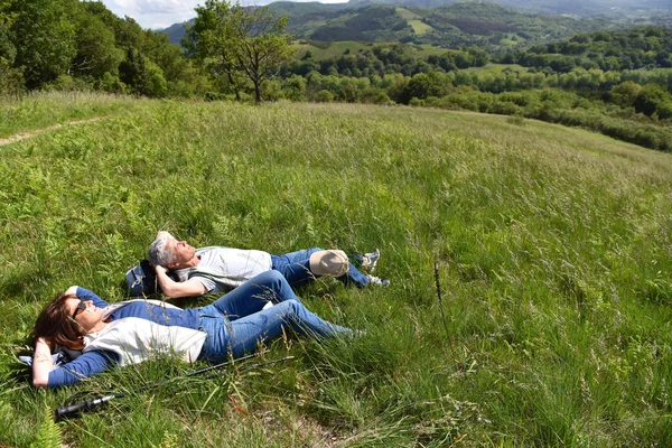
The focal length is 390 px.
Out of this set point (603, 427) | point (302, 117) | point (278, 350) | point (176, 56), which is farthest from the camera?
point (176, 56)

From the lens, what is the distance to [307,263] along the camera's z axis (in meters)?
3.77

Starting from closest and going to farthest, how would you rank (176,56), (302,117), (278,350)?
1. (278,350)
2. (302,117)
3. (176,56)

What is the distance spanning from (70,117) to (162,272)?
37.6ft

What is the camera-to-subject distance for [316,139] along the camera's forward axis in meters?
8.09

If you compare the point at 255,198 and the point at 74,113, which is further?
the point at 74,113

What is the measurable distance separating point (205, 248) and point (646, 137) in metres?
68.7

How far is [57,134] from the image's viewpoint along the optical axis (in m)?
8.24

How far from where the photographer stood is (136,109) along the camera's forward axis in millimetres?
12797

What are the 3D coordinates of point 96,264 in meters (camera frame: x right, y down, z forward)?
(-2.36, 0.40, 3.81)

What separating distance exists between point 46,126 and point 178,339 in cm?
1114

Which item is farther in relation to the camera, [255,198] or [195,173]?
[195,173]

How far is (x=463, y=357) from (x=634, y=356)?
111cm

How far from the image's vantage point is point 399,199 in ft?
17.4

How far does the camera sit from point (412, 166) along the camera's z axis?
6984mm

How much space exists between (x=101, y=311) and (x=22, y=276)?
1212mm

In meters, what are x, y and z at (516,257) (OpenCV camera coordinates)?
(1.79, 0.33, 3.82)

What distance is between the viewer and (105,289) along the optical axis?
3.53 metres

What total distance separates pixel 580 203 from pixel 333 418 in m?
4.89

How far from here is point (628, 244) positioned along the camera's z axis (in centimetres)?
425

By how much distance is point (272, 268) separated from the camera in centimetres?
387

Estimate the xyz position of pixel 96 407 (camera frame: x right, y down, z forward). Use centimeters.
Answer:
(-145, 111, 234)

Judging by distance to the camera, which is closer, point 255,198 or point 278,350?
point 278,350
